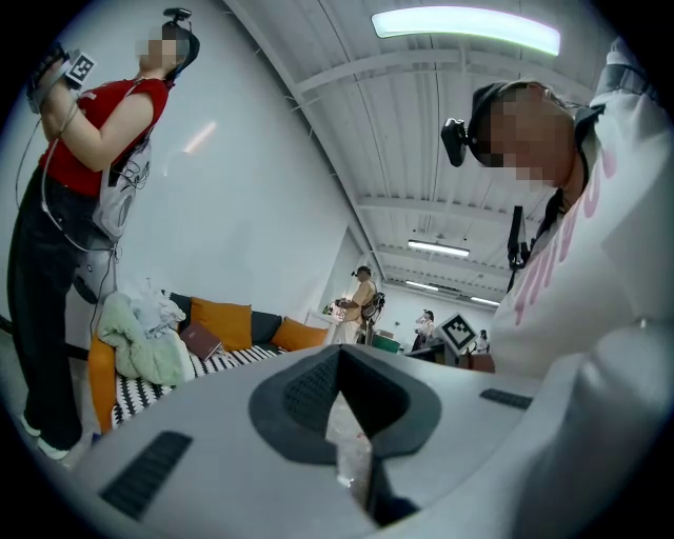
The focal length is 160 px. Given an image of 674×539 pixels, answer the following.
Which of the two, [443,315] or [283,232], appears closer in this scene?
[283,232]

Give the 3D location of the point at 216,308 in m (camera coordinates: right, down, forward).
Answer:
(-0.808, 0.298, 0.910)

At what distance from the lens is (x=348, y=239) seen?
10.622 feet

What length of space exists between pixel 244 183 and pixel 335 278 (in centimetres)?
232.5

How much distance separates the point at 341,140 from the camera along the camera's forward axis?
159.8 cm

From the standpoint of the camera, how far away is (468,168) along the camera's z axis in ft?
4.214

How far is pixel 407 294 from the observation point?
507.5 centimetres

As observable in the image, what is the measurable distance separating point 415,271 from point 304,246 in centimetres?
393.9

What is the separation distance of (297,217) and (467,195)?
216.0cm

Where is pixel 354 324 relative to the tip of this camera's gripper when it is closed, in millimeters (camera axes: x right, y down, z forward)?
(222, 658, 1702)

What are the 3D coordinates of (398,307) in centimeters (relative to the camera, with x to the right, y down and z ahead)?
(214.6, 144.3, 503.6)

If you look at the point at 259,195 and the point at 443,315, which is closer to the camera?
the point at 259,195

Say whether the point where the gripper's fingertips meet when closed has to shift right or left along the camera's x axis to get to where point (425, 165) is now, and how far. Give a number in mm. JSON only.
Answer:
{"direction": "right", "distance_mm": 1050}

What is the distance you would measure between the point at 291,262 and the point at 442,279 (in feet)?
14.835

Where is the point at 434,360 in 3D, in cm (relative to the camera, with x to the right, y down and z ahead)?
(17.6, 16.9, 22.8)

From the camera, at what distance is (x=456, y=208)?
1.794 metres

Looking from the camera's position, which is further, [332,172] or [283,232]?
[332,172]

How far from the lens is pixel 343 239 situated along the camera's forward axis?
3076mm

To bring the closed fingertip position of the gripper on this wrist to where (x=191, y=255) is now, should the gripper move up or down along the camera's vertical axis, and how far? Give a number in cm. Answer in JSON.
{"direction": "up", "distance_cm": 12.0}

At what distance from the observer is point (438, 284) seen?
4.255 meters

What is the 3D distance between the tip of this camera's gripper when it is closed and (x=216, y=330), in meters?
1.145

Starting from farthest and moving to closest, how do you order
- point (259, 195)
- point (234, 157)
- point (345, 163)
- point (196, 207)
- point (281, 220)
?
point (345, 163)
point (281, 220)
point (259, 195)
point (234, 157)
point (196, 207)

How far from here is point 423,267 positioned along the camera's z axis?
163.50 inches

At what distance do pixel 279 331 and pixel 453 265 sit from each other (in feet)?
12.199

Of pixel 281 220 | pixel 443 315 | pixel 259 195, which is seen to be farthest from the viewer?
pixel 443 315

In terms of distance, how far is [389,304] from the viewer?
519.7 centimetres

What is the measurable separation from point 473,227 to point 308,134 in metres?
2.756
